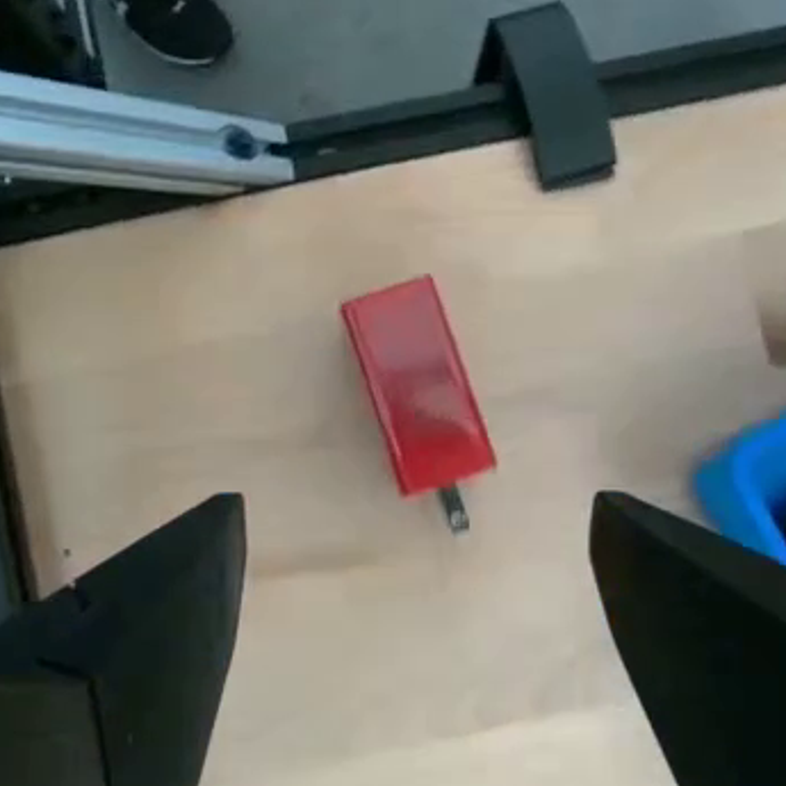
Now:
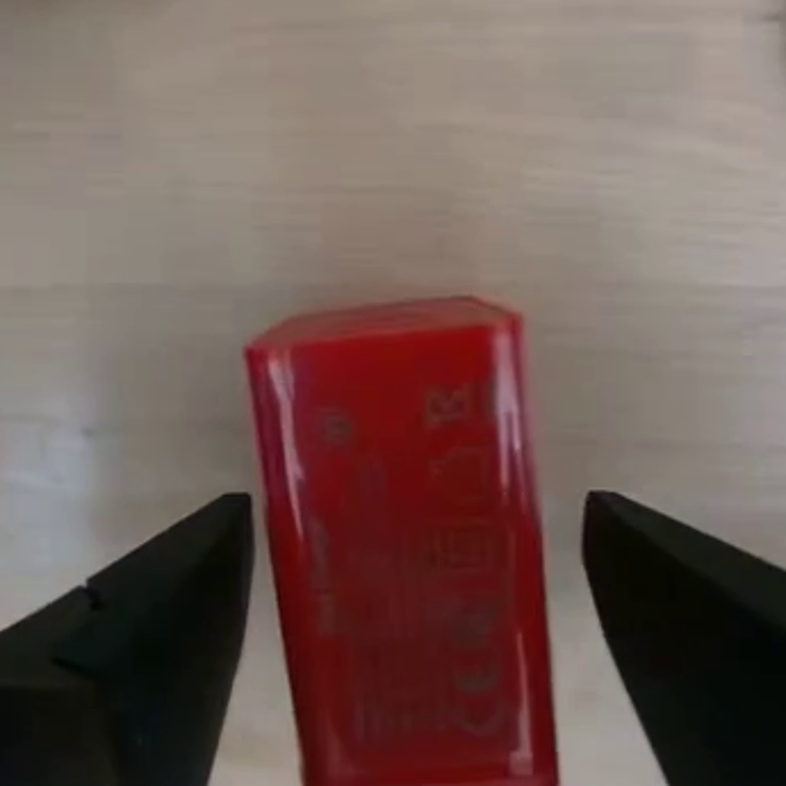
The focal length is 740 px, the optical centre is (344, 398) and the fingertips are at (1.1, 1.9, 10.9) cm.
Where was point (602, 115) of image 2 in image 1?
[458, 215]
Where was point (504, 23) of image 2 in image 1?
[411, 189]
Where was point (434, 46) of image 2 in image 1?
[382, 203]
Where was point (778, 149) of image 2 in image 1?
[531, 214]
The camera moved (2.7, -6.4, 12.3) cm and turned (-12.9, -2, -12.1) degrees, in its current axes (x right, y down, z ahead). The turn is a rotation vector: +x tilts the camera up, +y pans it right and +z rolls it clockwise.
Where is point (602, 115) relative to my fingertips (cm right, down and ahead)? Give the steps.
Same point in image 1: (458, 215)
Lens distortion: small
Without the rotation = (458, 215) rotated by (12.9, 2, 12.1) degrees = (553, 58)
Parallax in y = 58 − 115 = -57 px
Pixels from centre = 58 − 398 = -340 px
Depth = (focal length × move down − pixels from centre × move ahead) ÷ parallax = (740 × (-6.4) − (-340) × 12.3) ÷ (-57) = (-4736 − (-4182)) ÷ (-57) = -554 ÷ (-57) = 9.7 cm
Right of the camera = (x − centre x) × depth ÷ focal length = (602 − 344) × 9.7 ÷ 740 = 3.4 cm
Down from the camera = (y − centre y) × depth ÷ focal length = (115 − 398) × 9.7 ÷ 740 = -3.7 cm
Offset = (right, down, depth) − fingertips = (3.4, -3.7, 9.7) − (1.1, 1.9, 10.9) = (2.3, -5.6, -1.2) cm
Would closing now pinch that exact spot? no
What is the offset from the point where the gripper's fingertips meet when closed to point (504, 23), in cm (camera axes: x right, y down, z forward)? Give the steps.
Same point in image 1: (411, 189)
Lens distortion: small
Without the rotation = (411, 189) rotated by (12.9, 2, 12.1) degrees = (510, 17)
Parallax in x = 510 − 504 = 6 px, too small to triangulate
Depth ≈ 10.4 cm
Right of the camera = (x − centre x) × depth ÷ focal length = (504 − 344) × 10.4 ÷ 740 = 2.2 cm
Down from the camera = (y − centre y) × depth ÷ focal length = (23 − 398) × 10.4 ÷ 740 = -5.3 cm
Offset = (right, down, depth) − fingertips = (2.2, -5.3, 10.4) − (1.1, 1.9, 10.9) = (1.1, -7.2, -0.5) cm
Would closing now pinch that exact spot? no
